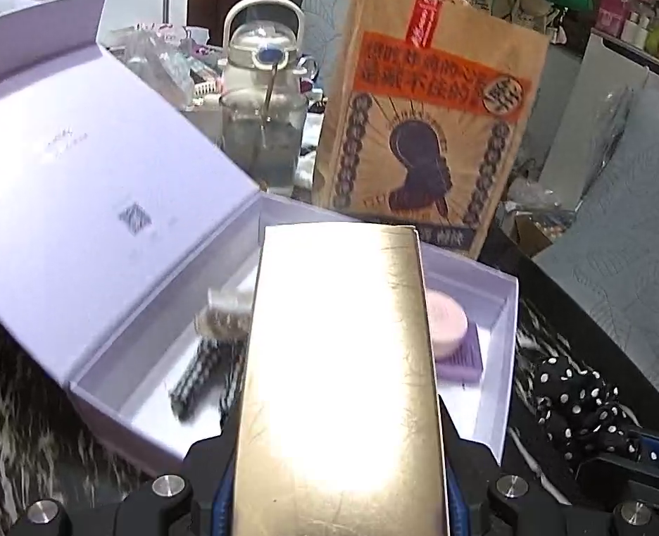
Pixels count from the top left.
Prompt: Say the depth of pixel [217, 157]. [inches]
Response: 13.4 in.

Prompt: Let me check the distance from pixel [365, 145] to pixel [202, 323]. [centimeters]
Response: 18.0 cm.

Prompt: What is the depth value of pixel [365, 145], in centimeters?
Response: 32.3 cm.

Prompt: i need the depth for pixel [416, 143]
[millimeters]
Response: 324 mm.

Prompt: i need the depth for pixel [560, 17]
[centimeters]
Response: 196.2 cm.

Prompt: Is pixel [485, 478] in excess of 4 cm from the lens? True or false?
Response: True.

